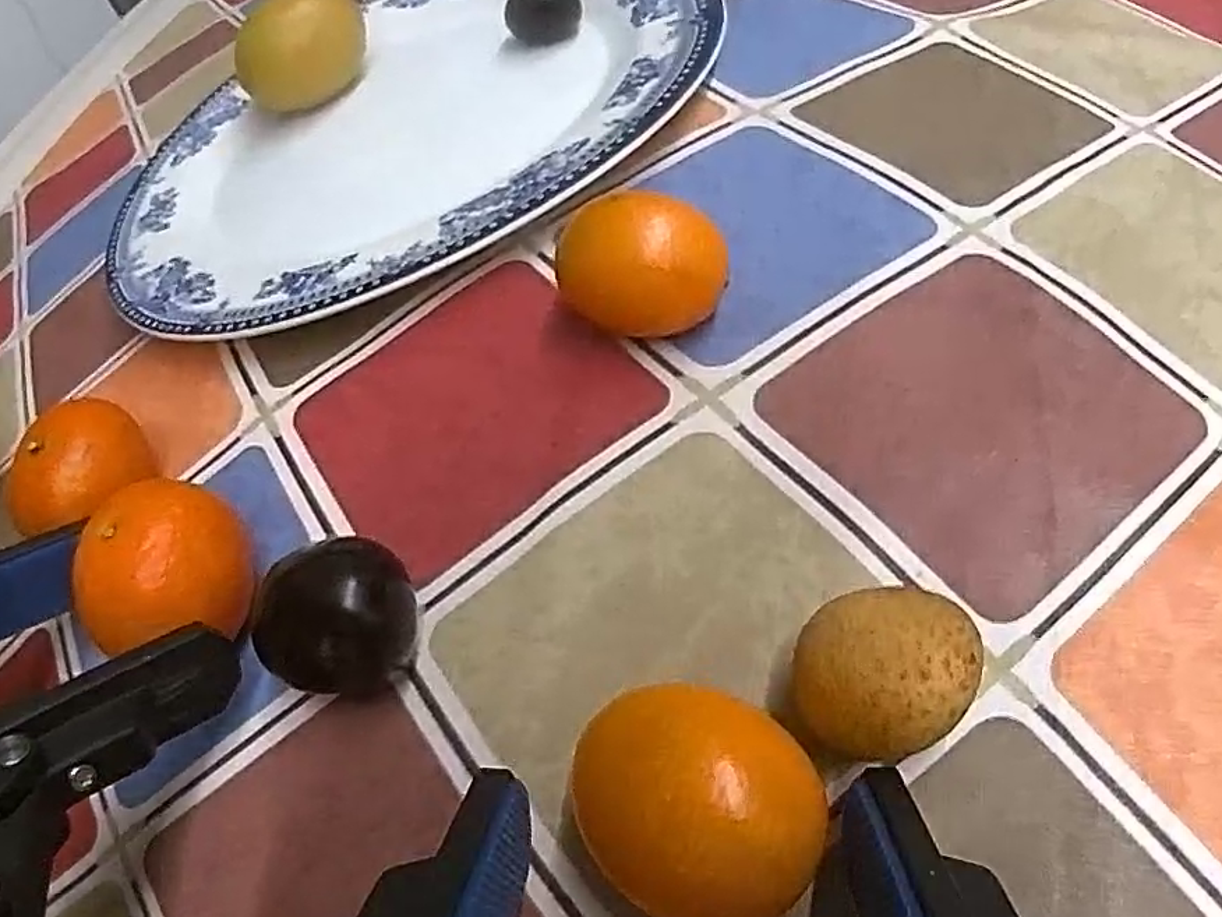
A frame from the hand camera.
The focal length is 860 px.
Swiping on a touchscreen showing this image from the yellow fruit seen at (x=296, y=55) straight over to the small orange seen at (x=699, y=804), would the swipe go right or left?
right
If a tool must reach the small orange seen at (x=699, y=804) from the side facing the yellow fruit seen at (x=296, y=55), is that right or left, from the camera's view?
left
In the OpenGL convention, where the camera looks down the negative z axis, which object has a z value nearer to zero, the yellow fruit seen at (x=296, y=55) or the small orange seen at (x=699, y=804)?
the small orange
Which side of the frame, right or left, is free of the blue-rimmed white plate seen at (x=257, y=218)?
right
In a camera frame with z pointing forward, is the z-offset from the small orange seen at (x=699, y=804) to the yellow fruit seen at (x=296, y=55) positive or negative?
positive
